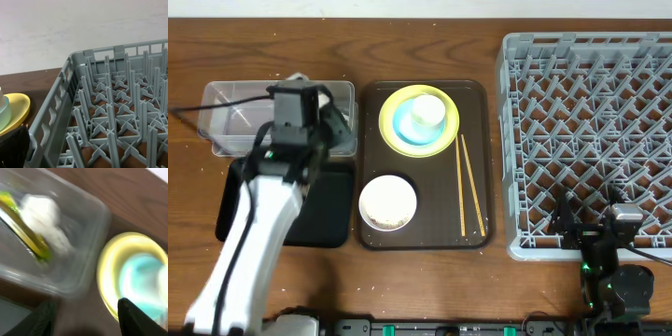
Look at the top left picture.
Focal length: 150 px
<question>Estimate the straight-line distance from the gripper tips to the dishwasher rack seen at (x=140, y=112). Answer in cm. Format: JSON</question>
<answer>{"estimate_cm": 16.8}</answer>
